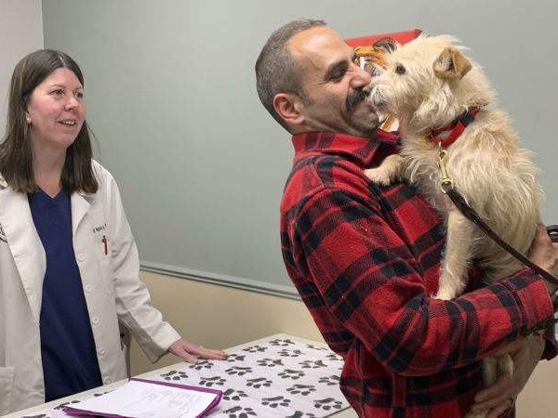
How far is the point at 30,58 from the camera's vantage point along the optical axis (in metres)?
2.02

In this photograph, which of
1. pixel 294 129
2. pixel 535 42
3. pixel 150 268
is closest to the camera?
pixel 294 129

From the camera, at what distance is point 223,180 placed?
2.59m

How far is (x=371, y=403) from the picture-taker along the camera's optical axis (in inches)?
45.9

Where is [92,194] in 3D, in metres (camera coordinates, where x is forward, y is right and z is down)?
(2.17, -0.64, -0.05)

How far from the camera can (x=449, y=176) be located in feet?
3.98

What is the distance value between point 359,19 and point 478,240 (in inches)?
44.7

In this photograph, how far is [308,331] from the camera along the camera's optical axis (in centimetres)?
233

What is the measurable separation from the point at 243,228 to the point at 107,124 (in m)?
1.06

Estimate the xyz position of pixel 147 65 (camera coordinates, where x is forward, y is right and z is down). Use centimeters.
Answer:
(289, -60, -66)

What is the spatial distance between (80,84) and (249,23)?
0.71 metres

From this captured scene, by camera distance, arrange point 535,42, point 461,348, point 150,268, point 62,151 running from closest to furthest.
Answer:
1. point 461,348
2. point 535,42
3. point 62,151
4. point 150,268

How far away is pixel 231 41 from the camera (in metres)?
2.50

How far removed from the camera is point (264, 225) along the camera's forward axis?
2449mm

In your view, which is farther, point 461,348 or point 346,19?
point 346,19

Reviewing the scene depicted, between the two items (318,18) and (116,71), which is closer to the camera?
(318,18)

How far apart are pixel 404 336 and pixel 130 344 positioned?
234cm

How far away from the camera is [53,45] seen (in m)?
3.41

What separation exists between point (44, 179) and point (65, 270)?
313mm

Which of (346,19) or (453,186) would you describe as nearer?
(453,186)

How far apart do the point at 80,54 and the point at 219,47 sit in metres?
1.03

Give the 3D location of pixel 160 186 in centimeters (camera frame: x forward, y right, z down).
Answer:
(288, -54, -10)

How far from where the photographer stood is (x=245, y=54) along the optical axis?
2.45m
